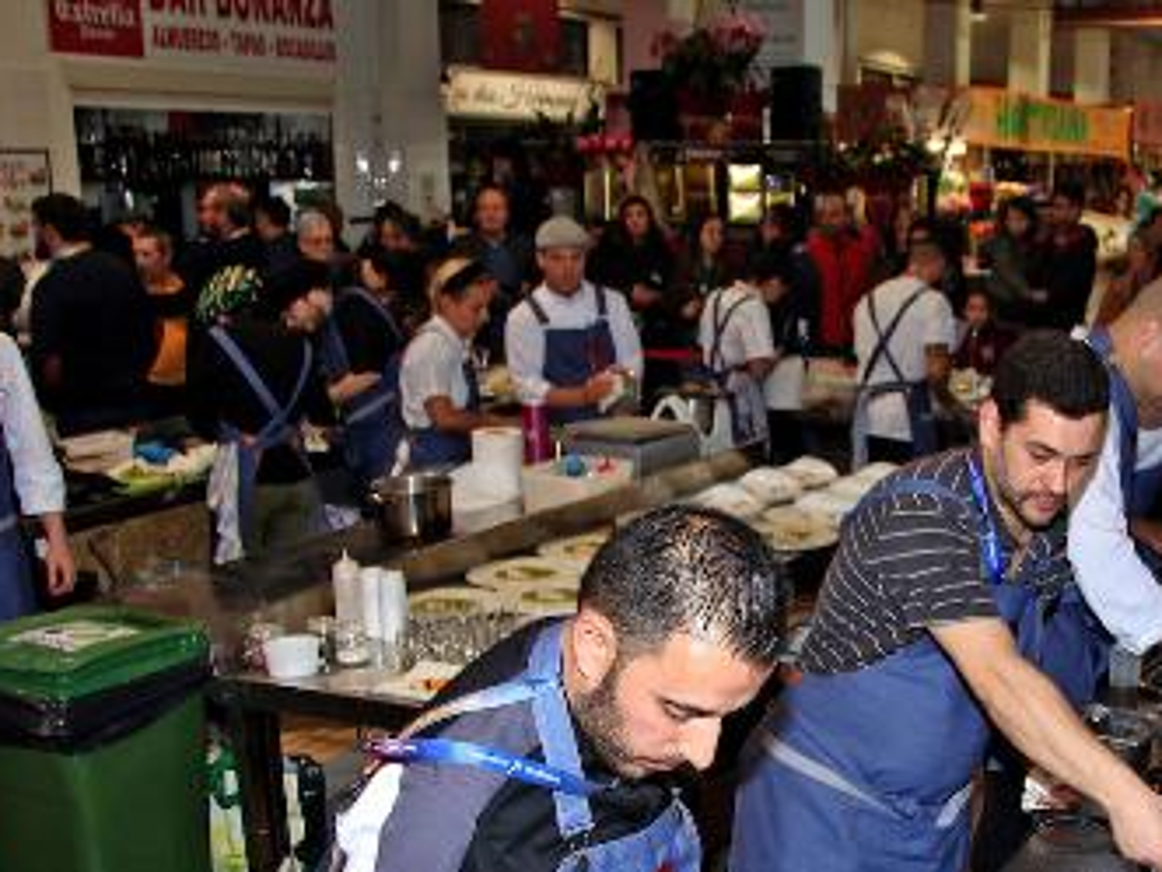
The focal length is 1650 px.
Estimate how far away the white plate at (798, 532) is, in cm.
558.2
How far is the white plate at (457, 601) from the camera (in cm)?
475.0
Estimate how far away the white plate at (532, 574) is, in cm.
508.6
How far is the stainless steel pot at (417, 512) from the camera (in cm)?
514.1
